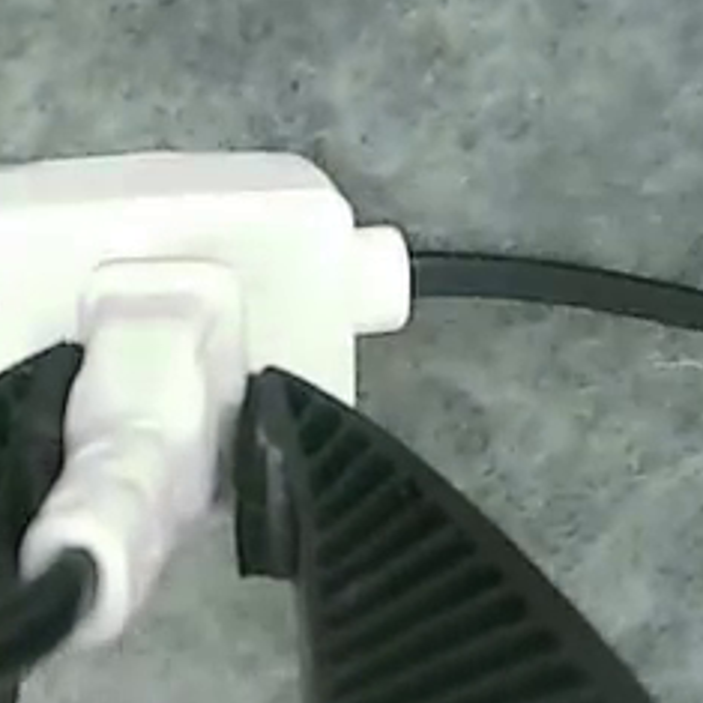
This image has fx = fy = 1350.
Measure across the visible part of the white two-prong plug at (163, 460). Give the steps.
Actual size ≈ 1.5 cm
Edge pixels: (62, 432), (221, 477)
Size in pixels = √((221 - 62)² + (477 - 432)²) = 165 px
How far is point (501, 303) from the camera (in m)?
0.155
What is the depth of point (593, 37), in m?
0.144
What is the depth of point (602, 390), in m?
0.161
